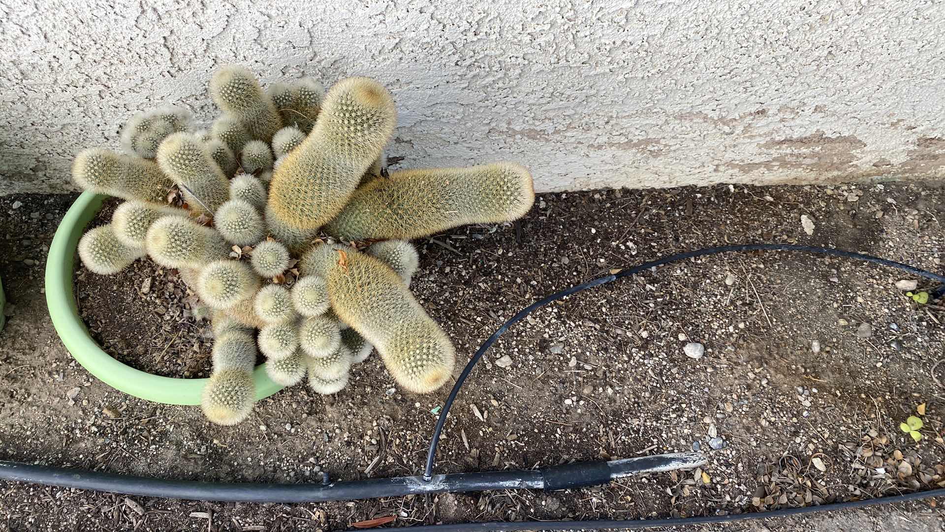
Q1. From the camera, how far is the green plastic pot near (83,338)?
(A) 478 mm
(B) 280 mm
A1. A

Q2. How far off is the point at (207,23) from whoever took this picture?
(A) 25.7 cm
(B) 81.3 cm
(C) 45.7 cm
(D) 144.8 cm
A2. C

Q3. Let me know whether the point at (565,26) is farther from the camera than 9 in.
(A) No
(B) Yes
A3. B

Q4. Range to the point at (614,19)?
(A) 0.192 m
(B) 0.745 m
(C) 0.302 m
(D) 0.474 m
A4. D

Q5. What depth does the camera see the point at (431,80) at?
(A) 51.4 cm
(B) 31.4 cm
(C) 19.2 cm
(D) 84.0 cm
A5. A

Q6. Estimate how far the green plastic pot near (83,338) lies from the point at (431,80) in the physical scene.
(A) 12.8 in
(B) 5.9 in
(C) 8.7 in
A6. A

